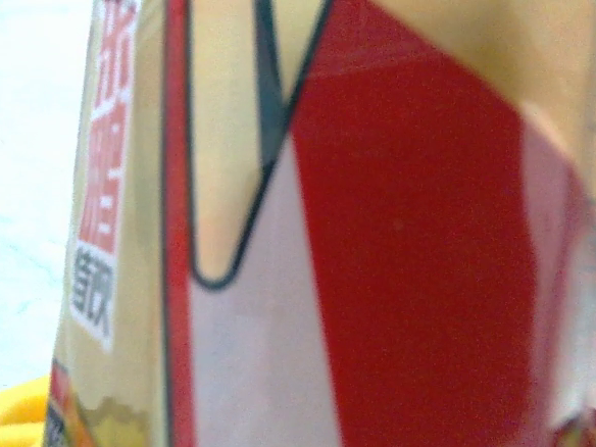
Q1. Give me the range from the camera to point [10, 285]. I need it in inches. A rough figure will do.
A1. 10 in

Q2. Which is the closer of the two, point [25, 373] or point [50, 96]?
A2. point [25, 373]

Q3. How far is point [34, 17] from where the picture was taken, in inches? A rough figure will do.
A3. 12 in

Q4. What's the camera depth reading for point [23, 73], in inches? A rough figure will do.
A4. 12 in

